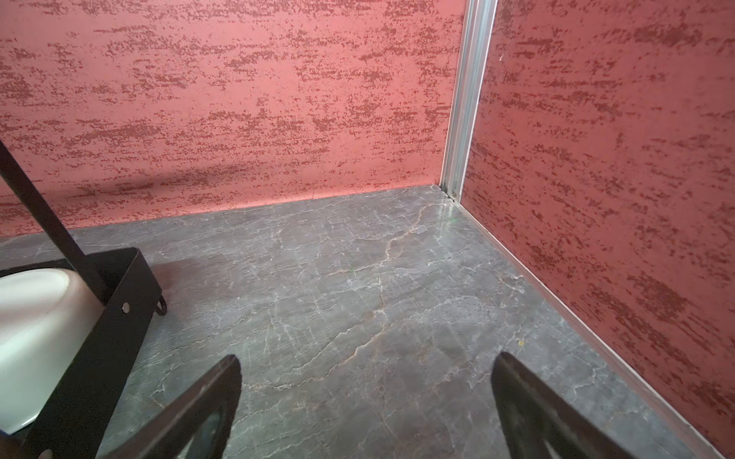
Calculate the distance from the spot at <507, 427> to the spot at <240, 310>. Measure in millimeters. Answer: Around 256 millimeters, point to point.
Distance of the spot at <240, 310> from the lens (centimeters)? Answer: I'd estimate 27.0 centimeters.
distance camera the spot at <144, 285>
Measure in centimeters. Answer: About 23.7 centimeters from the camera.
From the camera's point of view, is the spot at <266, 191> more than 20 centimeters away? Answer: Yes
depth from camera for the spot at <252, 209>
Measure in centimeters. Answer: 43.5 centimeters or so.
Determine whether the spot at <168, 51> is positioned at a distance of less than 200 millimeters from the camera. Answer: No
